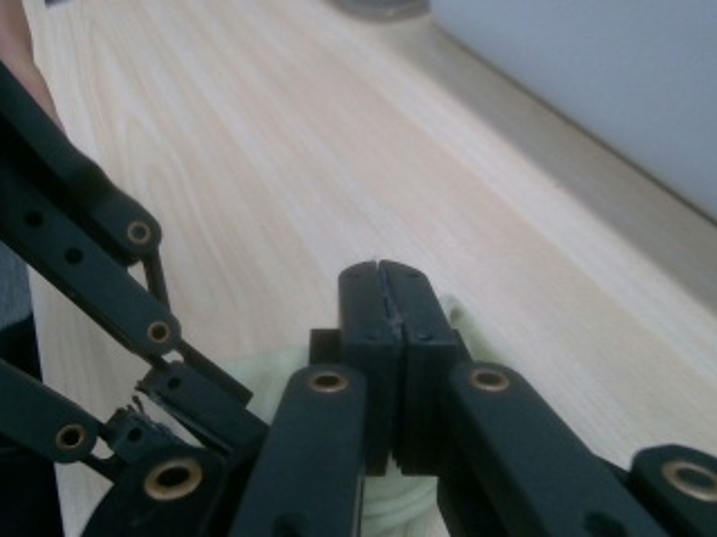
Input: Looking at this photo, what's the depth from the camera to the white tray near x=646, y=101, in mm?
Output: Relative to the camera, the white tray near x=646, y=101 sits at a depth of 183 millimeters.
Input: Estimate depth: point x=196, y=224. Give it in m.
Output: The estimated depth of point x=196, y=224 from the camera is 0.211 meters.
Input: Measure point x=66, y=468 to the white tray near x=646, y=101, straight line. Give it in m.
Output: Point x=66, y=468 and the white tray near x=646, y=101 sit about 0.238 meters from each other.
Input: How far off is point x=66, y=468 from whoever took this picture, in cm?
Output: Looking through the camera, point x=66, y=468 is about 15.1 centimeters away.
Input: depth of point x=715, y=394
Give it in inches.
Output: In camera coordinates, point x=715, y=394 has a depth of 6.0 inches.
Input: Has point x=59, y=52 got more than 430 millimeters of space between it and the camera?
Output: No.
